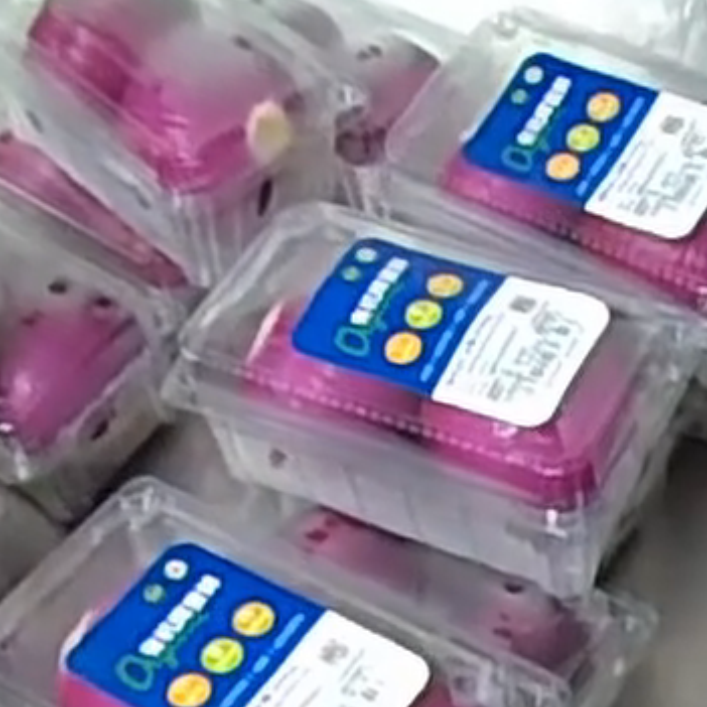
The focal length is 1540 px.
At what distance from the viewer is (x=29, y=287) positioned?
0.69 metres

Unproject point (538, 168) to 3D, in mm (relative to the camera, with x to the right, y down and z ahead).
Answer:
(71, -71, 594)

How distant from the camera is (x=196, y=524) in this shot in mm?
539

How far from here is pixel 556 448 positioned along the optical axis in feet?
1.62

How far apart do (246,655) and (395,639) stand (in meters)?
0.05

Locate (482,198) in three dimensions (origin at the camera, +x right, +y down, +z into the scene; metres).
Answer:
(0.050, -0.060, 0.606)

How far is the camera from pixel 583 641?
54.7cm

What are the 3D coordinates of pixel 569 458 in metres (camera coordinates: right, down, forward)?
(0.069, 0.034, 0.492)

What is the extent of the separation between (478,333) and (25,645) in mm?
181

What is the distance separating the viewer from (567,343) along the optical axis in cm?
51.8

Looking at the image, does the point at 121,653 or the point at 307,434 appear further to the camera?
the point at 307,434

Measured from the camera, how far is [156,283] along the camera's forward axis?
27.86 inches

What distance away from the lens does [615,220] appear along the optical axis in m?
0.57

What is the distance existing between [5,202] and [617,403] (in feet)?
1.17

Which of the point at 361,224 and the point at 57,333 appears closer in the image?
the point at 361,224

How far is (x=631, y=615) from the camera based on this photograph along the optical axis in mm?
569

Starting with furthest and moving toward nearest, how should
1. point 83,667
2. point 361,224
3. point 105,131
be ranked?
1. point 105,131
2. point 361,224
3. point 83,667

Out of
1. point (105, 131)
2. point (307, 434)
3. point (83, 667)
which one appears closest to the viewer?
point (83, 667)

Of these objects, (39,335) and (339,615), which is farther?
(39,335)

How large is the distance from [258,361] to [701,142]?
0.606ft

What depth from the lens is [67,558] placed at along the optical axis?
522 millimetres

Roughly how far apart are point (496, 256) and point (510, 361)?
0.243ft

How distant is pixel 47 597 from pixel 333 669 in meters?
0.11
